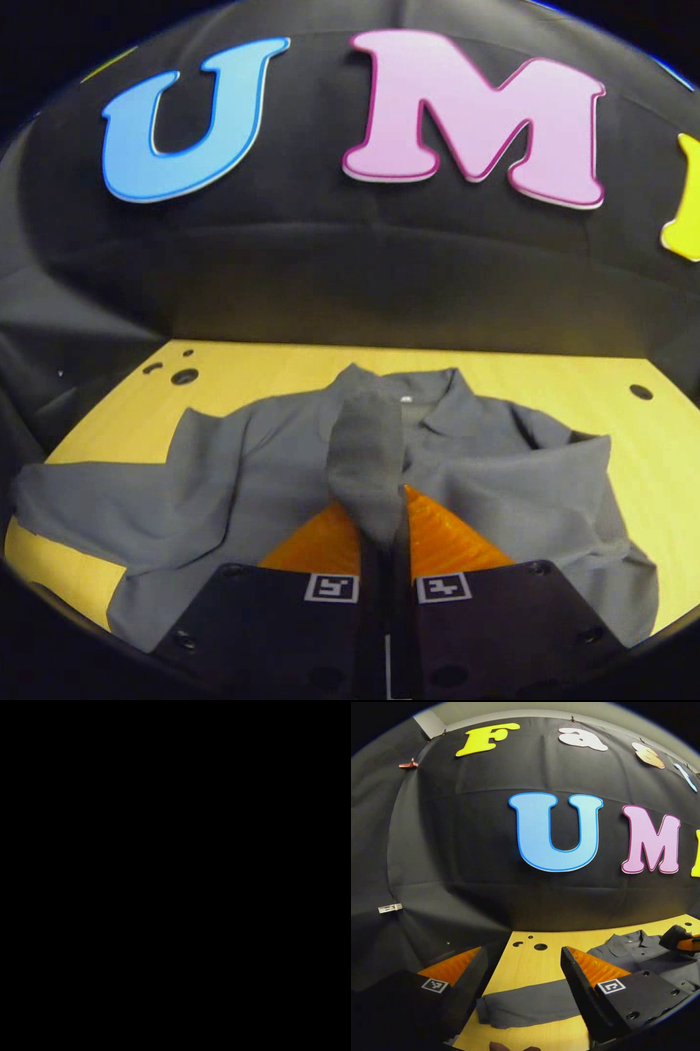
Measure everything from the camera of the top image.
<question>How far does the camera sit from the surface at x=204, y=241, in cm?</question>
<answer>40.4cm</answer>
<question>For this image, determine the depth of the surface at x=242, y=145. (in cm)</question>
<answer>29.3cm</answer>
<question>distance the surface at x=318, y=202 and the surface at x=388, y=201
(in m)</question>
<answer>0.088m</answer>
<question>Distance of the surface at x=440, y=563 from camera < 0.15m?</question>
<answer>yes</answer>
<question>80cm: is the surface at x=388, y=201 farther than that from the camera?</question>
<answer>no</answer>
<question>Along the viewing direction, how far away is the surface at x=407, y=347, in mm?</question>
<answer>536mm</answer>
